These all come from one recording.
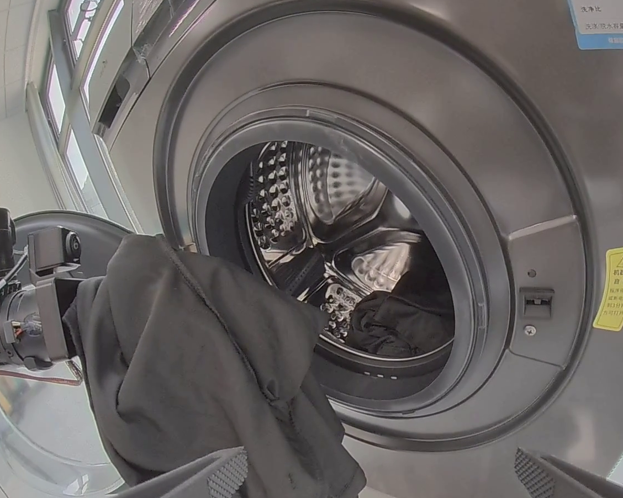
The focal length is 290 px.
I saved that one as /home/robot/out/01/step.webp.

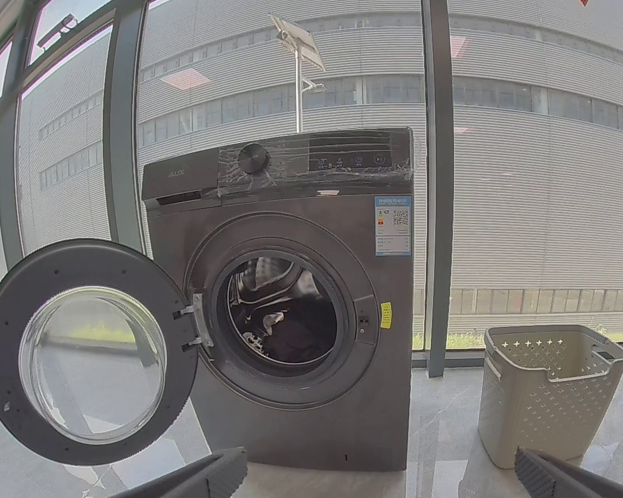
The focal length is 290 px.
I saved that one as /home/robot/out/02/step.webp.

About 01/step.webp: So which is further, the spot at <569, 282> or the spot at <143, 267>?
The spot at <143, 267> is further.
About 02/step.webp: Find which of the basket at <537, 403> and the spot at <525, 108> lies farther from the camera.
I'd go with the spot at <525, 108>.
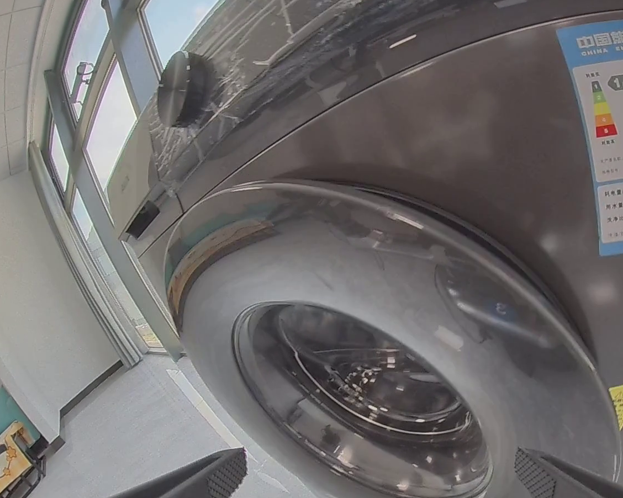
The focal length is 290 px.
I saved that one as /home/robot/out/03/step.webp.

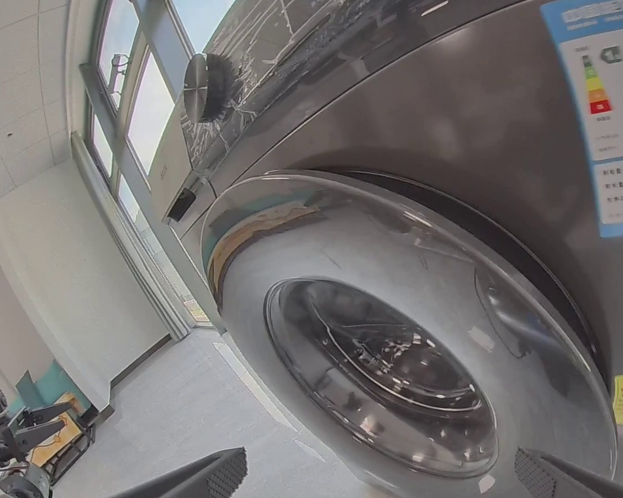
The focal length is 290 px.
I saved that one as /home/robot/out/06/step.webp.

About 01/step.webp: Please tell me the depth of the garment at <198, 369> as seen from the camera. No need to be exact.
It's about 17 cm away.
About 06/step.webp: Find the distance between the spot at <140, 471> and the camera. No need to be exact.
Looks like 114 cm.
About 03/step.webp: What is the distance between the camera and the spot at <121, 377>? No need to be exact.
274 cm, roughly.
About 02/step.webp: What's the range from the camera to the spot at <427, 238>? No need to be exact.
Its depth is about 107 cm.
